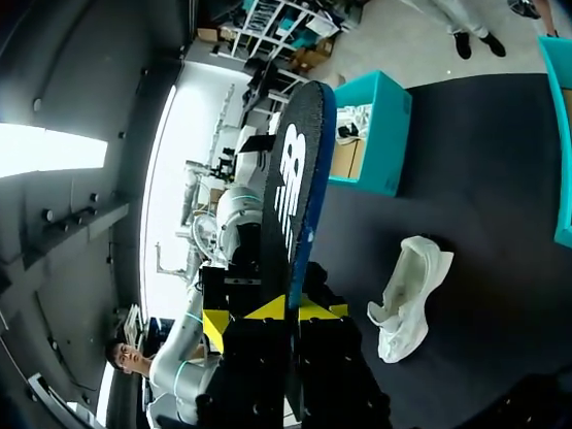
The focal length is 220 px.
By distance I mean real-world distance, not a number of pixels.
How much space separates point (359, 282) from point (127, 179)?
502.3 centimetres

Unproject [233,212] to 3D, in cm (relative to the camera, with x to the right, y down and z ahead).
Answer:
(-7.7, -0.2, 31.3)

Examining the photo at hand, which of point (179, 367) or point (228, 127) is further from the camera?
point (228, 127)

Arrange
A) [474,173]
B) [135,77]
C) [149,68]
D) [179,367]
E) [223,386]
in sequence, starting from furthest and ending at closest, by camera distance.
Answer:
[149,68] > [135,77] > [179,367] > [474,173] > [223,386]

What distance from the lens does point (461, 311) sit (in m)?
0.279

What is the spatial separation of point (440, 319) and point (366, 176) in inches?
13.72

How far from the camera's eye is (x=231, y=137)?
4.060 metres

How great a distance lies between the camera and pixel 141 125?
3651 millimetres

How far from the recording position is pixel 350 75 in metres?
2.103

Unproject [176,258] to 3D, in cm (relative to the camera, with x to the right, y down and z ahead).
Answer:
(-254.5, 100.7, 451.7)

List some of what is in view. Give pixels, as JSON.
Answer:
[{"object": "black insole", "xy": [295, 184]}]

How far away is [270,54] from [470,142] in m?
4.654

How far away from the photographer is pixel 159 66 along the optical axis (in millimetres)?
3391

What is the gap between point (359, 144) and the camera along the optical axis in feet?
2.151

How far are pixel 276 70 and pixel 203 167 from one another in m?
2.496

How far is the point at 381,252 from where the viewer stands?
0.513 m

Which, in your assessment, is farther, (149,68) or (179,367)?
(149,68)

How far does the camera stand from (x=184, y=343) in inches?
18.91
